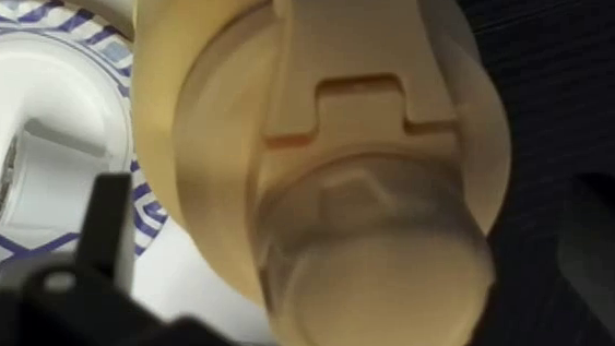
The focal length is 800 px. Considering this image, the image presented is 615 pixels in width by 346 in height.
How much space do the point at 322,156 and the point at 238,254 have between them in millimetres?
29

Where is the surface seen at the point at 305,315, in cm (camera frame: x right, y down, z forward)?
(-0.1, 2.3, 13.5)

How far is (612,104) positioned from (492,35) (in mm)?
244

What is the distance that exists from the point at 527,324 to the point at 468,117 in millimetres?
1440

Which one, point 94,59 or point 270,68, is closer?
point 270,68

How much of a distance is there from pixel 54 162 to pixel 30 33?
62mm

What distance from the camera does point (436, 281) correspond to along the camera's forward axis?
13.6 centimetres

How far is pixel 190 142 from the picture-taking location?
0.538 feet

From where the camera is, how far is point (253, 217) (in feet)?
0.484

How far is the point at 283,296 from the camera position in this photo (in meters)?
0.134

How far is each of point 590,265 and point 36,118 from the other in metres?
0.298

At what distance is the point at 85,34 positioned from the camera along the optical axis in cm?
33.9

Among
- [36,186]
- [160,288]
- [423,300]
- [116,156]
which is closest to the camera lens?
[423,300]

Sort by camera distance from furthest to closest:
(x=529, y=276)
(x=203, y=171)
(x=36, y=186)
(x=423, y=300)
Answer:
(x=529, y=276) → (x=36, y=186) → (x=203, y=171) → (x=423, y=300)

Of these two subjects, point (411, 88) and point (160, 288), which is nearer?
point (411, 88)

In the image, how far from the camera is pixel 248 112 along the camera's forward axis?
0.501 feet

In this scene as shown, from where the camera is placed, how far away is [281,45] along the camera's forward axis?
0.484ft

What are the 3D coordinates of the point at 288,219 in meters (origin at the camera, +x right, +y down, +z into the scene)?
(-0.003, 0.008, 0.139)

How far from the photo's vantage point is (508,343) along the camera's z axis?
1529mm

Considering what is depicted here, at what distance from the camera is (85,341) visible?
0.098m

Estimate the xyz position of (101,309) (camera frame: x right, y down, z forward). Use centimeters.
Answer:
(-2.8, 1.8, 10.7)

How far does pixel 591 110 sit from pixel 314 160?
1327 mm

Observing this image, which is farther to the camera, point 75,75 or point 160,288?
point 160,288
